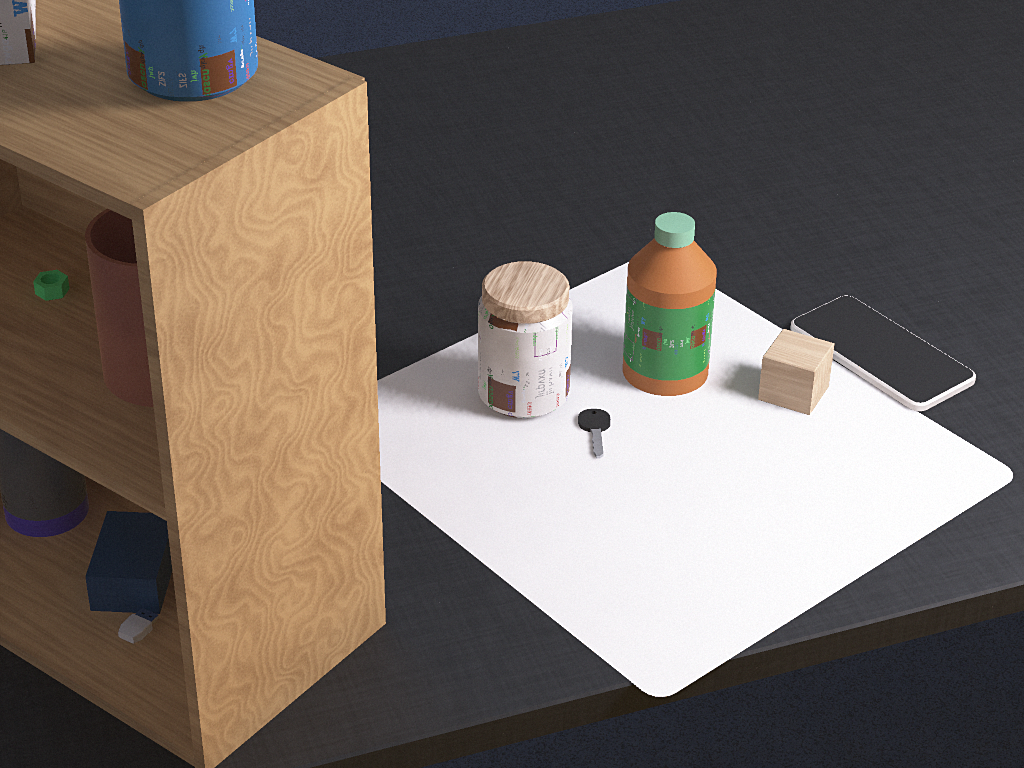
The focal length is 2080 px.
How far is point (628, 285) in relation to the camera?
5.218 feet

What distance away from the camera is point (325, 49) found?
3632 mm

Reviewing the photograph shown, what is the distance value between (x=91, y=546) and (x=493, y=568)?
0.924ft

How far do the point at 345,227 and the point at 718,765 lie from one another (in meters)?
1.237

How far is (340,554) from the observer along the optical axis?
4.361ft

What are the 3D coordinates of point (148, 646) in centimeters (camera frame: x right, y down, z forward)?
(-24.0, 17.4, 137.6)

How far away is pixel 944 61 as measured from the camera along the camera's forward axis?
6.807ft

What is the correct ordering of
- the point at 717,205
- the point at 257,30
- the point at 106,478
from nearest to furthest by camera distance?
1. the point at 106,478
2. the point at 717,205
3. the point at 257,30

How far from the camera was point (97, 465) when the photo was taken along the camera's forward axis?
120.8 cm

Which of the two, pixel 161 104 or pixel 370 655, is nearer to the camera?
pixel 161 104

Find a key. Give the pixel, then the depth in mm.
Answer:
(595, 426), 1581 mm

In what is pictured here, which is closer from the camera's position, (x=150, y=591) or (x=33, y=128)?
(x=33, y=128)

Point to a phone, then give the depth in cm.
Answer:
(885,353), 165.5 cm

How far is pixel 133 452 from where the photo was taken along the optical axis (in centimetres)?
121.8

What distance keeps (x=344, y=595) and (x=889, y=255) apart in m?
0.661

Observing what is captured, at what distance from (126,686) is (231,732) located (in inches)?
3.47

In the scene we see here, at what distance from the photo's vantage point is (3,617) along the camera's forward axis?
1397 millimetres

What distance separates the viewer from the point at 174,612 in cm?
140.2

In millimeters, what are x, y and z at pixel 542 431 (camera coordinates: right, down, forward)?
(23, 36, 1582)
